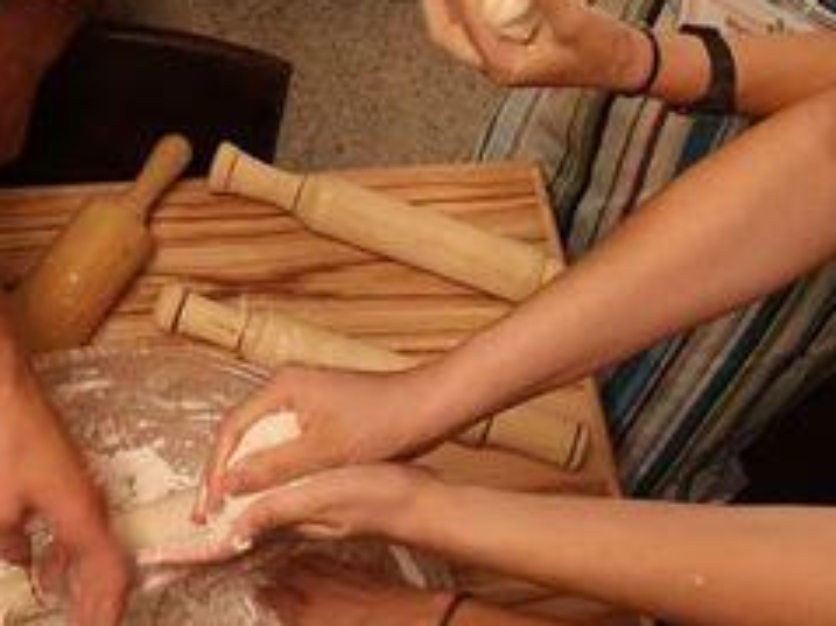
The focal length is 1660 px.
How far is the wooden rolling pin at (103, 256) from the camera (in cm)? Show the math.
Edge pixels: (186, 138), (30, 346)
Physical size ~ 20.7 cm
Apparent size = sqrt((186 - 30)**2 + (346 - 138)**2) = 260 px
Distance = focal length * physical size / apparent size = 1660 * 20.7 / 260 = 132.2 cm
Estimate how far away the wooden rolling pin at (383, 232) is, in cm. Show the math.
Edge pixels: (212, 163), (546, 283)
Physical size ~ 29.2 cm
Apparent size = sqrt((546 - 212)**2 + (283 - 163)**2) = 355 px
Distance = focal length * physical size / apparent size = 1660 * 29.2 / 355 = 136.5 cm
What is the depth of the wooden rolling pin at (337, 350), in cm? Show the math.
Edge pixels: (158, 303), (587, 451)
Physical size ~ 35.5 cm
Apparent size = sqrt((587 - 158)**2 + (451 - 303)**2) = 454 px
Distance = focal length * physical size / apparent size = 1660 * 35.5 / 454 = 129.8 cm
